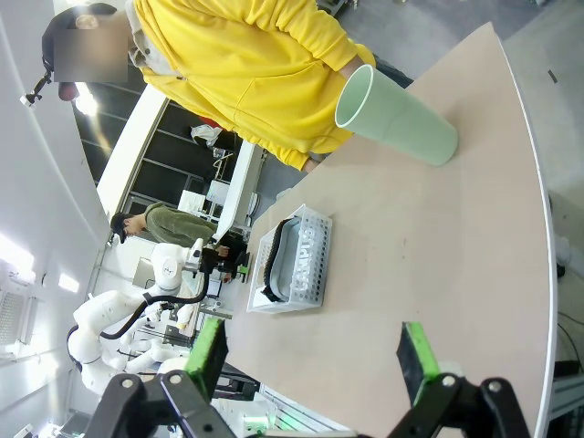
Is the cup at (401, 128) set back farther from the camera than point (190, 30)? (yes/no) No.
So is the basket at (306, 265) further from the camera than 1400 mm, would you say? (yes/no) No.
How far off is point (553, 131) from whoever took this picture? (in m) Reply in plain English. The camera sees point (553, 131) at a depth of 0.976 m.
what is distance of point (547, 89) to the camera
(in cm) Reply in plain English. From the viewpoint of this photo, point (547, 89) is 101.5 cm away.
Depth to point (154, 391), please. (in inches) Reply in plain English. From where the picture was taken, point (154, 391) is about 3.6 in away.
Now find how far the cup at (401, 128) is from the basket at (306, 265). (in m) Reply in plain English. In the real scene, the basket at (306, 265) and the cup at (401, 128) are separated by 0.351 m, point to point.
